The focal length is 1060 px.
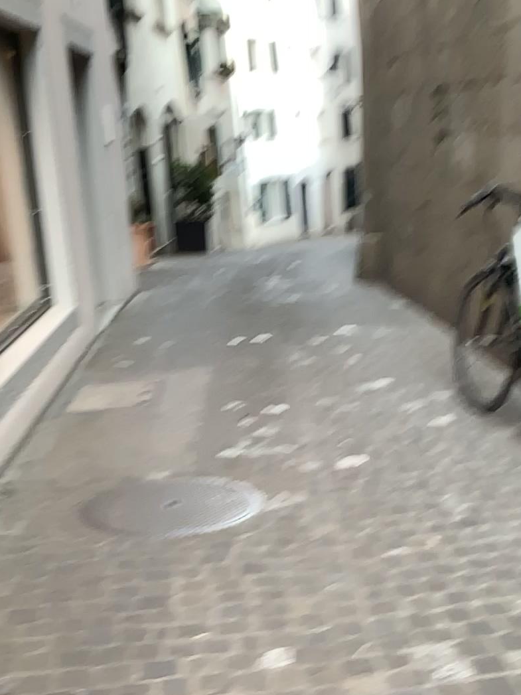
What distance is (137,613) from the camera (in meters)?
3.26

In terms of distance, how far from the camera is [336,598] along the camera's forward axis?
3250 millimetres

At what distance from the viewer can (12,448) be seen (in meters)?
4.82

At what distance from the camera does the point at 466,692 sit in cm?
264

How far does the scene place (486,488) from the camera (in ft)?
13.2

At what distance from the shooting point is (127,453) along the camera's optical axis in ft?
15.9

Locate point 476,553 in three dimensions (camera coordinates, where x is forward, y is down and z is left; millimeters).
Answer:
(3462, 684, -718)

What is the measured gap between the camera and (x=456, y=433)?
15.6 feet

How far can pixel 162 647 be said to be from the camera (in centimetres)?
303

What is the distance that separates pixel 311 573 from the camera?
344cm
